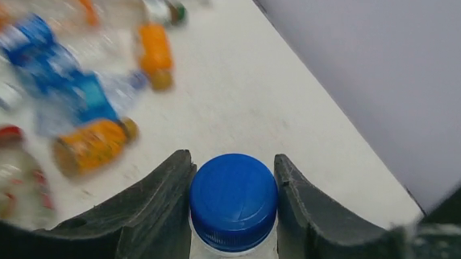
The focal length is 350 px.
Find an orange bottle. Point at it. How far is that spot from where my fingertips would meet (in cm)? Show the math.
Where the fingertips would meet: at (233, 159), depth ≈ 14.9 cm
Orange bottle: at (153, 51), depth ≈ 61.6 cm
Forward = object depth − fingertip depth = 61.6 − 14.9 = 46.7 cm
Right of the fingertips ≈ -15.7 cm
Down from the fingertips ≈ -13.9 cm
Distance = √(forward² + right² + down²) = √(46.7² + (-15.7)² + (-13.9)²) = 51.2 cm
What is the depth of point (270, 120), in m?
0.721
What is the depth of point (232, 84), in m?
0.730
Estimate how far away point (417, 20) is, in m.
0.702
